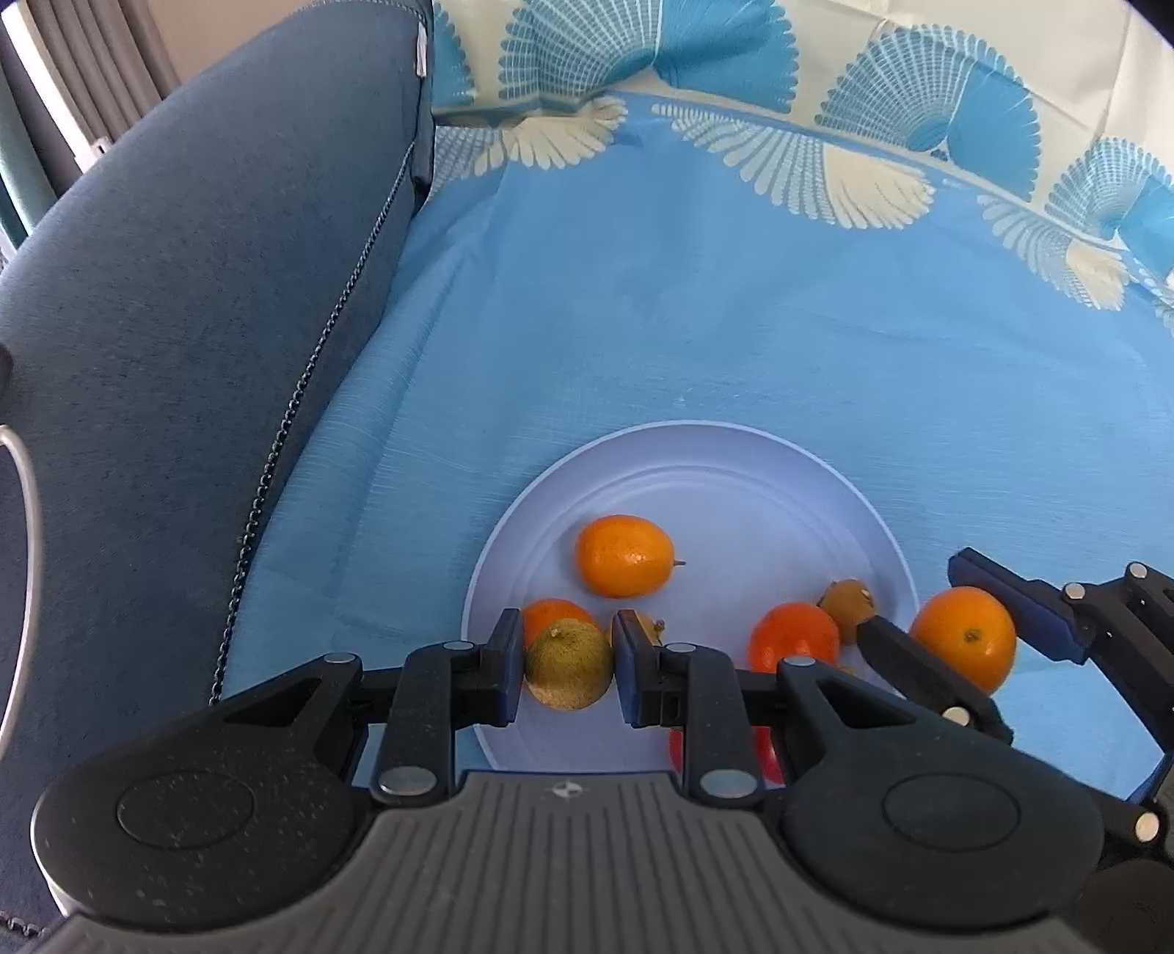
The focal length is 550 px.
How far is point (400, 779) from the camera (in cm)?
6.1
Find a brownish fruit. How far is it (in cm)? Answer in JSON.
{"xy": [848, 599], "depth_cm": 20.1}
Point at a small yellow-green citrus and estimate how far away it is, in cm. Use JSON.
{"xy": [569, 665], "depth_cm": 13.1}
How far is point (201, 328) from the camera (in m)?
0.173
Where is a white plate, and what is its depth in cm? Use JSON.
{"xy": [734, 470], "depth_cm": 23.7}
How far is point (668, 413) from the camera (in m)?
0.263
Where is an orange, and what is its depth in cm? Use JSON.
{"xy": [624, 555], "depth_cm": 20.6}
